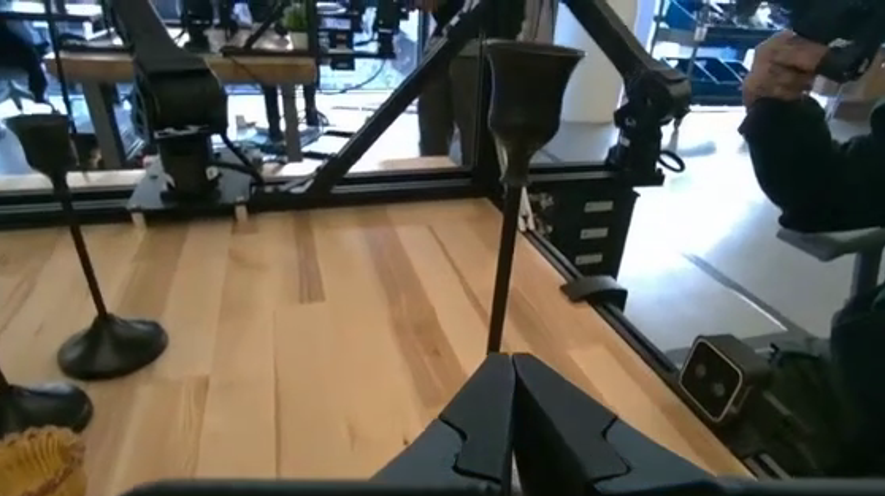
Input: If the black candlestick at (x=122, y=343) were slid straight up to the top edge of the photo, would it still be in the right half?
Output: No.
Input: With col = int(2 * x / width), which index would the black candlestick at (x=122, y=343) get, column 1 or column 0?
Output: Column 0.
